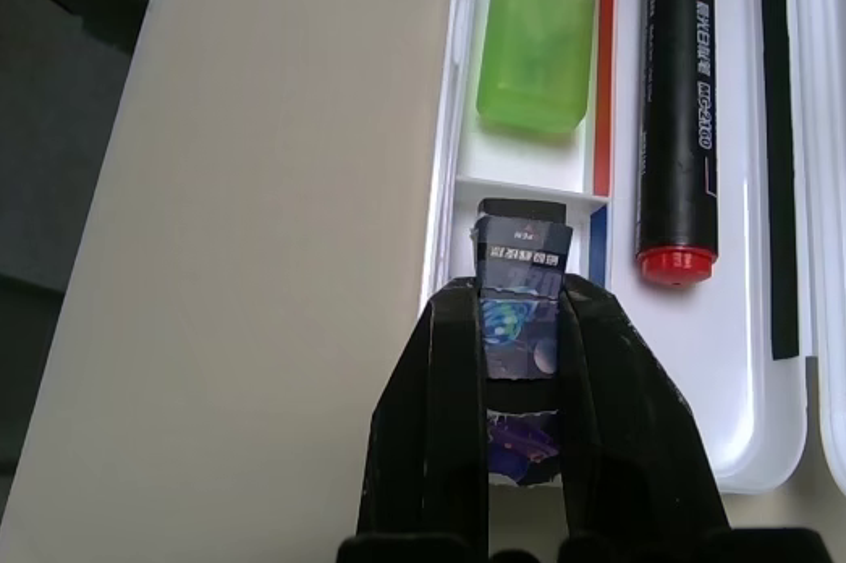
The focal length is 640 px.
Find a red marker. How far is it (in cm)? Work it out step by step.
Position in the image: (678, 249)
Edge pixels: (642, 79), (714, 79)
Size in pixels = 714 − 642 = 72 px
Physical size ≈ 1.7 cm
Distance = focal length × physical size ÷ size in pixels = 640 × 1.7 ÷ 72 = 15.1 cm
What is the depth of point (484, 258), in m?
0.112
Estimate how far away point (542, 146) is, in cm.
16.0
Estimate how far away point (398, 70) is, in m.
0.163
